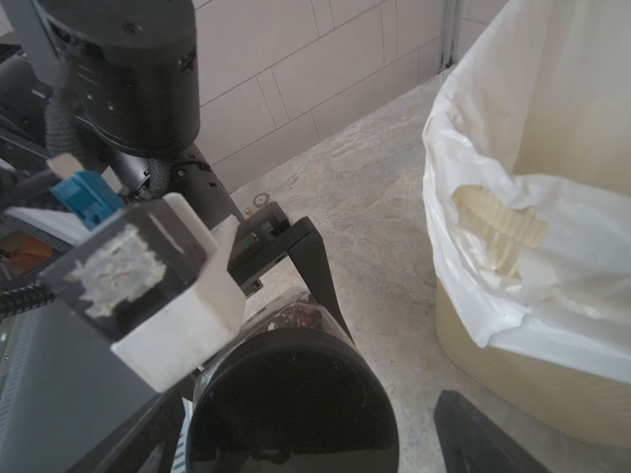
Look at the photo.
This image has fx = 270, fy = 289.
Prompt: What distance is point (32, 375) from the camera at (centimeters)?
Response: ~51.7 cm.

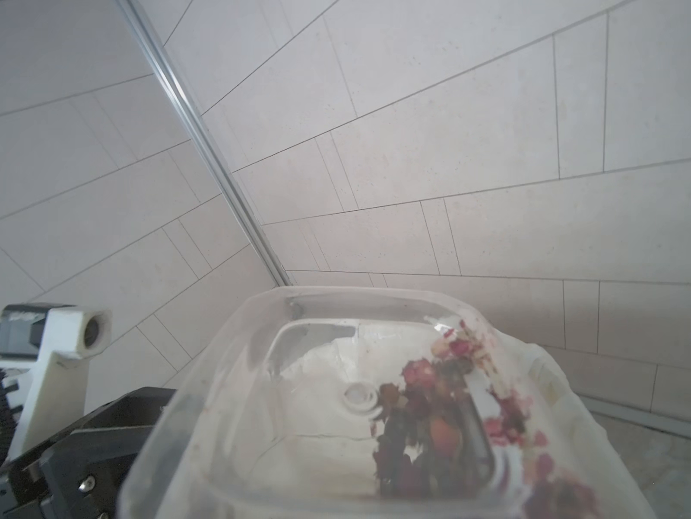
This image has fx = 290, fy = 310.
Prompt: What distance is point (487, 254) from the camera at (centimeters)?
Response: ~41.7 cm.

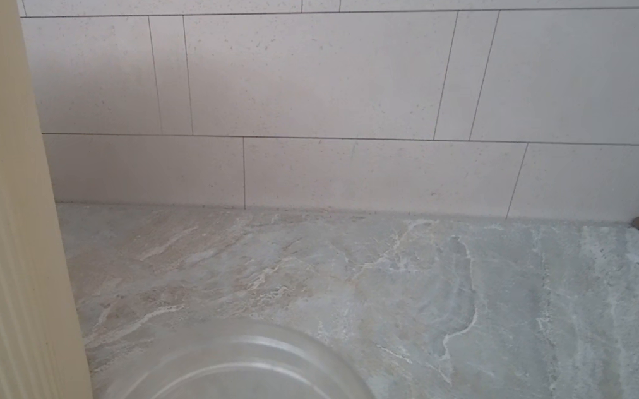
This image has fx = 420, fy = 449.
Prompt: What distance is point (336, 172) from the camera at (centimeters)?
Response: ~51.9 cm.

